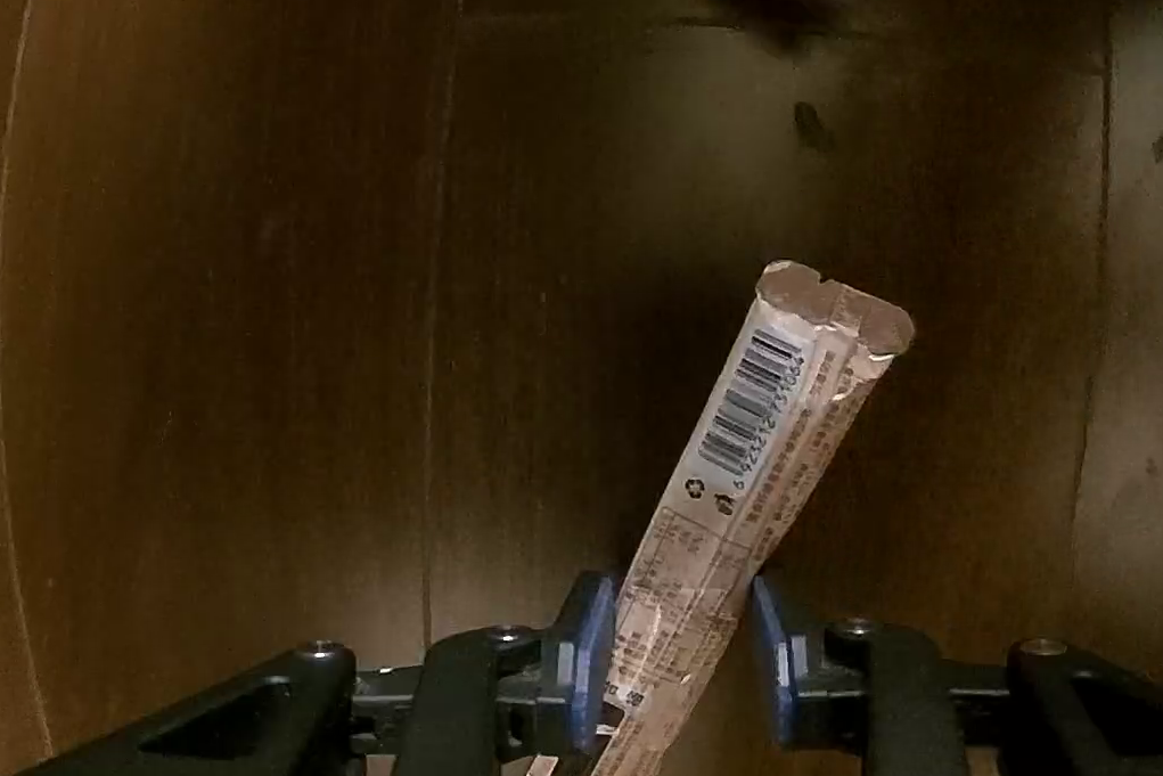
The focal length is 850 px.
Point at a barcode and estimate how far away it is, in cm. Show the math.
Location: (769, 365)
Endpoints: (722, 469), (783, 339)
Size in the image = sqrt((783 - 722)^2 + (469 - 339)^2) = 144 px
Physical size ≈ 2.2 cm
Depth = focal length * physical size / size in the image = 850 * 2.2 / 144 = 13.0 cm
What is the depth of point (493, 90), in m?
0.160
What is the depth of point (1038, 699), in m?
0.082
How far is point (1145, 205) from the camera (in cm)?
15.6
